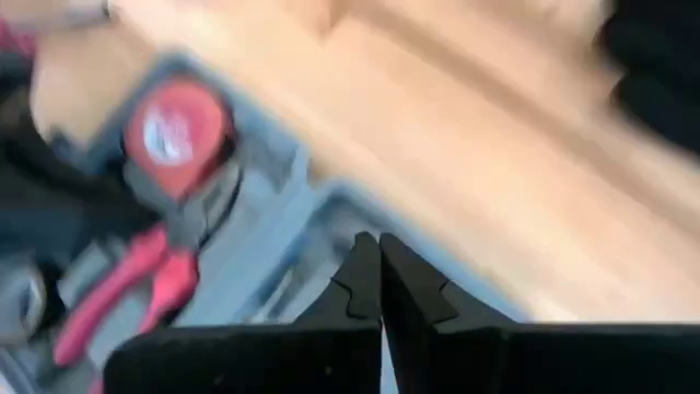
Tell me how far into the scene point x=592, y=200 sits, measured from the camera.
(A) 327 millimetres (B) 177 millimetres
B
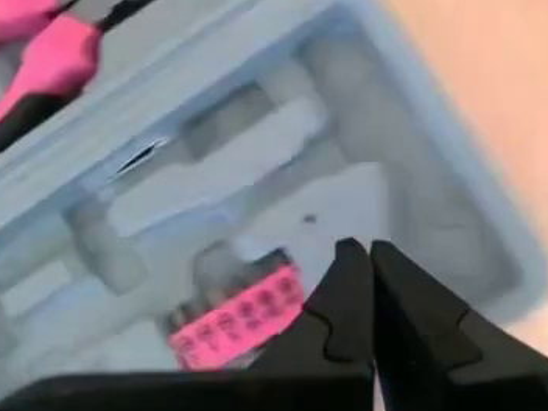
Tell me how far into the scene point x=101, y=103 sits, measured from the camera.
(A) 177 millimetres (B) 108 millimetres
A
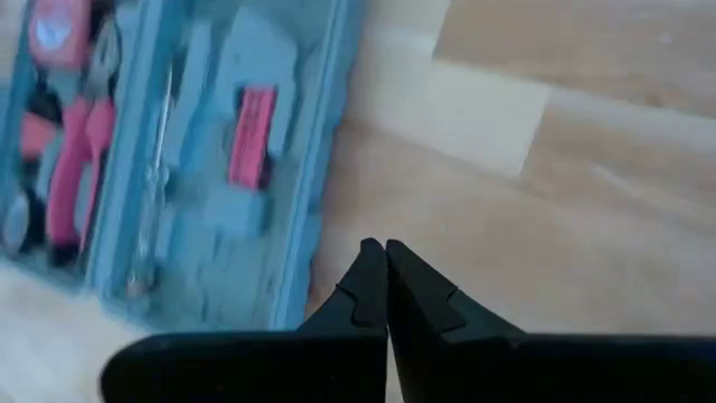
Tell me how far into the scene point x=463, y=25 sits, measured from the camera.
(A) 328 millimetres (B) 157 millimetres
B
